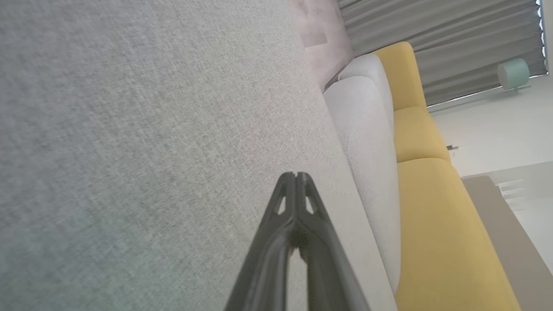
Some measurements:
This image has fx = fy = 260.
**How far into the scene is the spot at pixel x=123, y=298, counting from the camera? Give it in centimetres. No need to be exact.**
About 11 centimetres

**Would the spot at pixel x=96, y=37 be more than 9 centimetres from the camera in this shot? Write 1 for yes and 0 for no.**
1

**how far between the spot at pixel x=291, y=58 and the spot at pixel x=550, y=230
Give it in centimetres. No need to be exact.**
About 198 centimetres

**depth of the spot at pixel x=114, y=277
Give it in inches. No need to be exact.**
About 4 inches

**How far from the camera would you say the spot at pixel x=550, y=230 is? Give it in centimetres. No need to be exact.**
About 136 centimetres

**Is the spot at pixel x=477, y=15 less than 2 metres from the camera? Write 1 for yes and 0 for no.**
0

